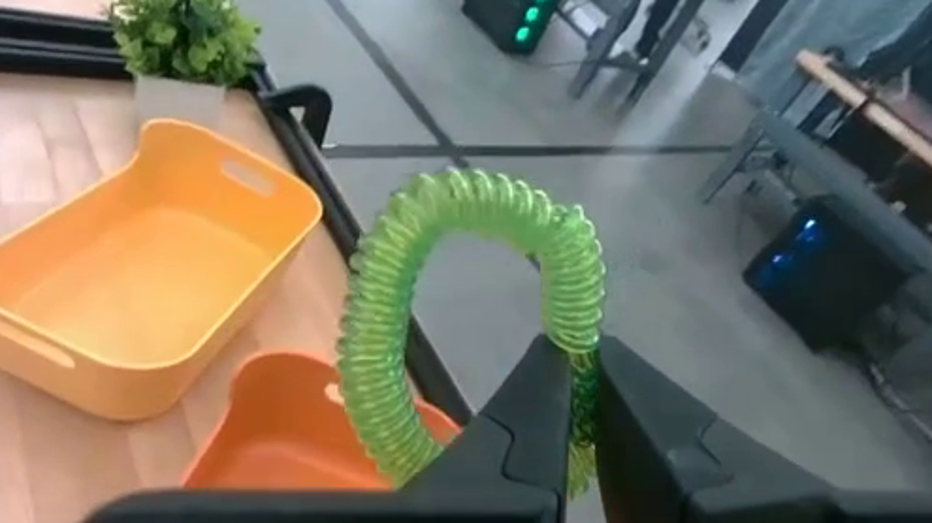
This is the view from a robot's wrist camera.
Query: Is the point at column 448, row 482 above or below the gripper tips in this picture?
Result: The point at column 448, row 482 appears below the gripper tips in the picture.
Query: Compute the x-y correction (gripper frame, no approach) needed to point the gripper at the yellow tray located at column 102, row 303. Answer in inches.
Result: Aligning the claw with the yellow tray located at column 102, row 303 in the gripper frame takes 11.1 inches left and 4.2 inches down.
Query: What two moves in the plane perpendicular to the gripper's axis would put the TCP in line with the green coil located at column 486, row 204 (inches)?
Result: In the tool frame, pointing the fingers straight at the green coil located at column 486, row 204 calls for a shift of 0.6 inches left and 1.1 inches up.
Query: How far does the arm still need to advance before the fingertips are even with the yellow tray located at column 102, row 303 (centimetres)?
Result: Measured along the approach axis, the fingertips are short of the yellow tray located at column 102, row 303 by 27.3 centimetres.
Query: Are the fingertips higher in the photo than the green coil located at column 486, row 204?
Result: No.
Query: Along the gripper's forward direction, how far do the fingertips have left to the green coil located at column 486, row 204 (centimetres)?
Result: Ignoring sideways offset, the green coil located at column 486, row 204 is ahead of the fingertips along the gripper's pointing direction by 0.8 centimetres.
